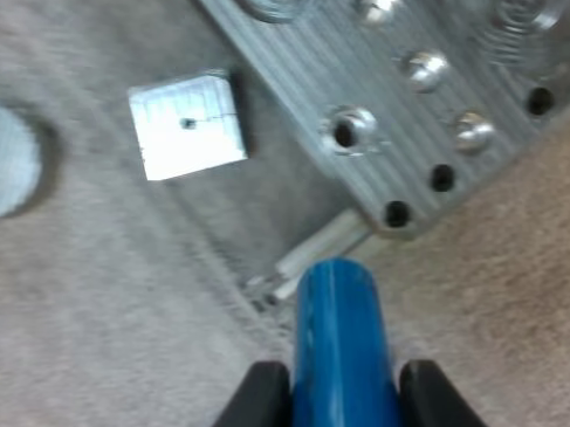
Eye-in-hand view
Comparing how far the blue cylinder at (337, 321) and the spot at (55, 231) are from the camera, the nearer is the blue cylinder at (337, 321).
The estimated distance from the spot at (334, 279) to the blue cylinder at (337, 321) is 1.6 cm.
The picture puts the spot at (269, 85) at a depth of 27.1 cm.
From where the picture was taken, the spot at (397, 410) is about 9.9 cm away.
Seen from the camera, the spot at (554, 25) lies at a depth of 26.8 cm.
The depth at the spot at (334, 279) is 13.5 cm.
